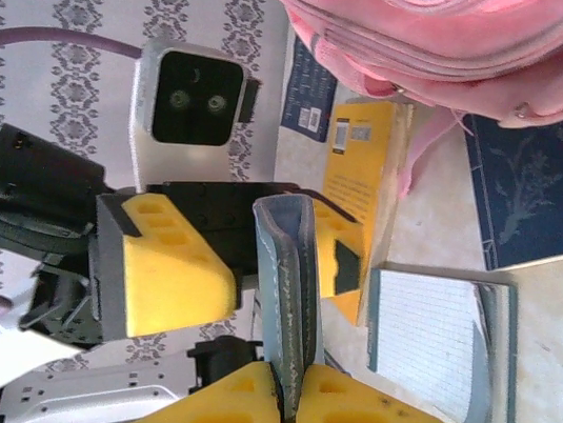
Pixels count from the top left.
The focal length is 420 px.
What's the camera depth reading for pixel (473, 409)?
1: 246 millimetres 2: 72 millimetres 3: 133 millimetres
1
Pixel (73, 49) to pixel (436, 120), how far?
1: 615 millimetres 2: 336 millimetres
1
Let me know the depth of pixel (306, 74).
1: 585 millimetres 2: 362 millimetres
1
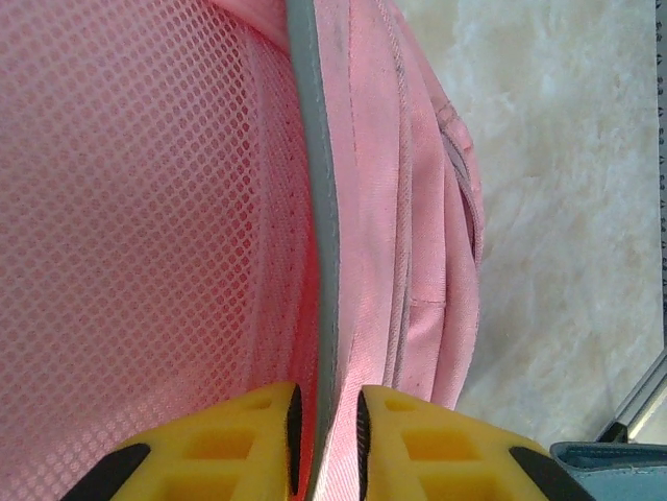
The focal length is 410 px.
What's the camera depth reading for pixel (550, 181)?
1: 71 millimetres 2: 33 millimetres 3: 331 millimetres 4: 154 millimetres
3
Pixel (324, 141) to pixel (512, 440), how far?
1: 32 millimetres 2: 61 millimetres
2
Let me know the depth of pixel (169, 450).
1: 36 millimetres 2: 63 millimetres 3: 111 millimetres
2
